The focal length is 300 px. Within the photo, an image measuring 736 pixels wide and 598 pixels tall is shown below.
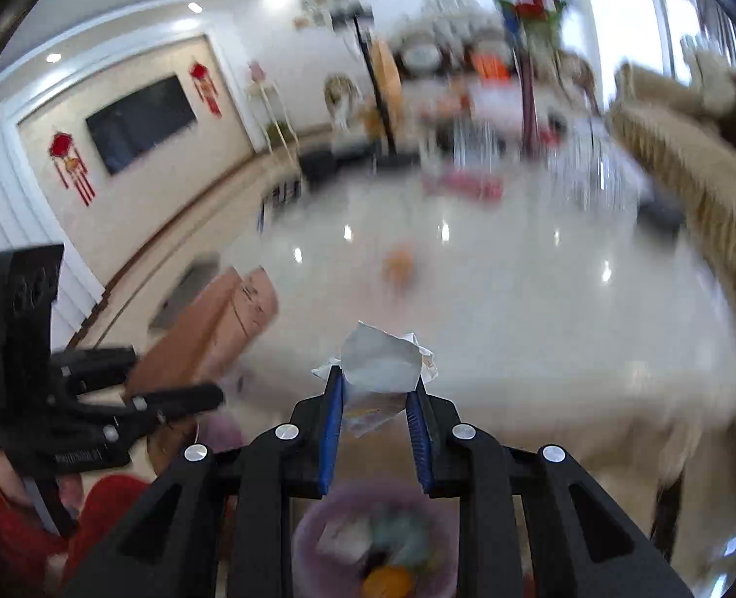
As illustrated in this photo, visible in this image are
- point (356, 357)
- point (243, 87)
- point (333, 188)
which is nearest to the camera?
point (356, 357)

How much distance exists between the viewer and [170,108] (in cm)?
218.3

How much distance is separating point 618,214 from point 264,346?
46.8cm

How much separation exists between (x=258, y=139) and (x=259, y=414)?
4030 mm

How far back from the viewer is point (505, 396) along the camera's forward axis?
190 mm

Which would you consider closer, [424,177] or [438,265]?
[438,265]

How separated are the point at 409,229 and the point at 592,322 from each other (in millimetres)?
242

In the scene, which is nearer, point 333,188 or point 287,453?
point 287,453

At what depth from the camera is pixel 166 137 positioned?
7.452 feet

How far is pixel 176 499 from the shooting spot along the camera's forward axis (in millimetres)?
49

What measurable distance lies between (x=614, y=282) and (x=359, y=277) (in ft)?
0.892

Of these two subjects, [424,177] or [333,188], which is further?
[333,188]

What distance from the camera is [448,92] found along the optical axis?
30.76 inches

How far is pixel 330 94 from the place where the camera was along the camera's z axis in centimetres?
167.3

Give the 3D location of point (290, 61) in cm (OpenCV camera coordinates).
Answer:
(-94.9, -283.6, 267.5)

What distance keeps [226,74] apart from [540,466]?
420.0 cm

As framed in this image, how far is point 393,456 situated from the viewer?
18.6cm

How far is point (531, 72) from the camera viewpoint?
0.329m

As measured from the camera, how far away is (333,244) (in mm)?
392

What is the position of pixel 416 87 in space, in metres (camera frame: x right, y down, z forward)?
(0.312, -1.400, 1.617)

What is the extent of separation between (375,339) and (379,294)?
199 mm

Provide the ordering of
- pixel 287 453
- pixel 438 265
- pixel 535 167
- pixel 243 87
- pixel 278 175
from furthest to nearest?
pixel 243 87 → pixel 278 175 → pixel 535 167 → pixel 438 265 → pixel 287 453

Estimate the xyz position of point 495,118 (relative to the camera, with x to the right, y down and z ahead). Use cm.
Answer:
(27.1, -38.6, 51.6)
